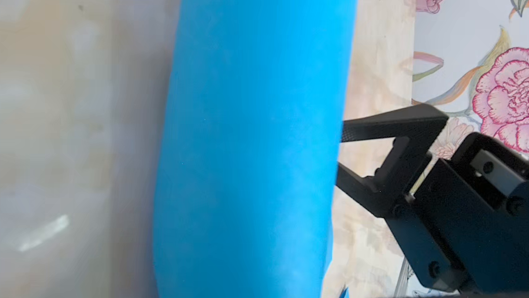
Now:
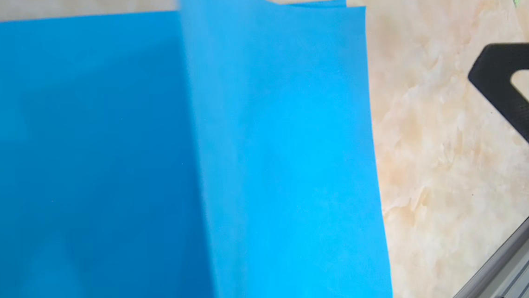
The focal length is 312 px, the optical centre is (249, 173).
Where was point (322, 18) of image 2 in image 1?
out of view
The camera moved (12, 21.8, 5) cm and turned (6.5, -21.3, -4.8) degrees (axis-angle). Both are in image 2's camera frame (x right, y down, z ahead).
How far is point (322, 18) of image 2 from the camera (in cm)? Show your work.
Match in image 1: out of view, so can't triangulate
Depth ~ 15.9 cm
